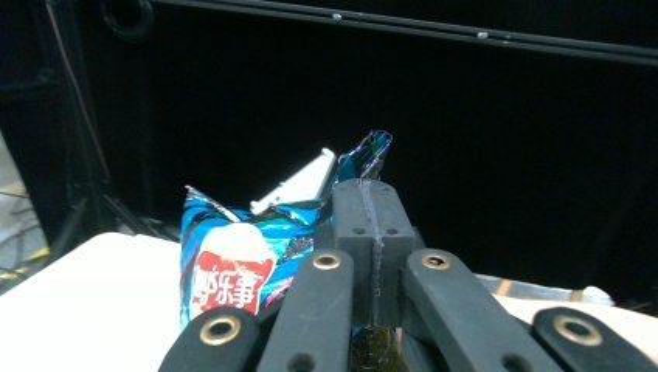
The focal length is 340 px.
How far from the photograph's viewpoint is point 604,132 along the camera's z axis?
3.555ft

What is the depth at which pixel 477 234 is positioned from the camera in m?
1.313

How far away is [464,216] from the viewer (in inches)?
50.57

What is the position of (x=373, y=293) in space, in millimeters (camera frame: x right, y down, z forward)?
(11, 27, 84)

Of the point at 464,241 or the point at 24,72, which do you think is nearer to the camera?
the point at 24,72

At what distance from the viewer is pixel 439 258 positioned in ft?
0.243

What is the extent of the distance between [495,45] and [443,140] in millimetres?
328

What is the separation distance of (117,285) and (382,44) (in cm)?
97.2

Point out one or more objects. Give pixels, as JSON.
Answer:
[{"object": "snack bag", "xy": [233, 268]}]

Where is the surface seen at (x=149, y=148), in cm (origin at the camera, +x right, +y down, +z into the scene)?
(-74.1, -15.9, 138.5)

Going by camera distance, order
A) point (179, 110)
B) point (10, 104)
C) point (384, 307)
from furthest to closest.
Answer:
point (179, 110) → point (10, 104) → point (384, 307)

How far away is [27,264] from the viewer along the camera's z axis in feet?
4.367

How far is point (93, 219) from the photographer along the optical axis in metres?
1.311

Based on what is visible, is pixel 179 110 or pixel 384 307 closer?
pixel 384 307

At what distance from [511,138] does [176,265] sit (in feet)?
3.599

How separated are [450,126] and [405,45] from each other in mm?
308

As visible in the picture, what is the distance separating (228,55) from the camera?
1.171 meters

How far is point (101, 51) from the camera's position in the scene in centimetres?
117.8
